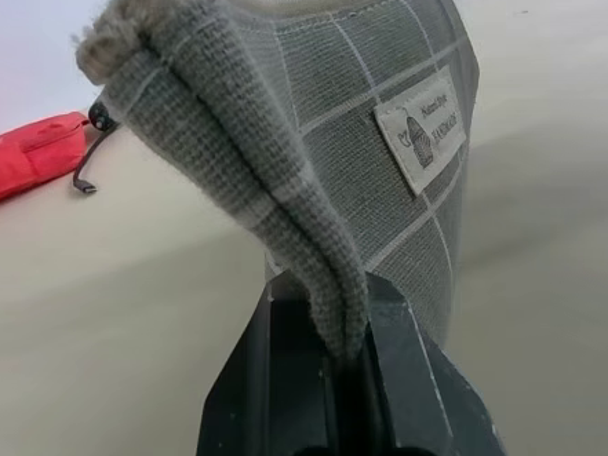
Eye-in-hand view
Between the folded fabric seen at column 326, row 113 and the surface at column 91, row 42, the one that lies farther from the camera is the folded fabric seen at column 326, row 113.
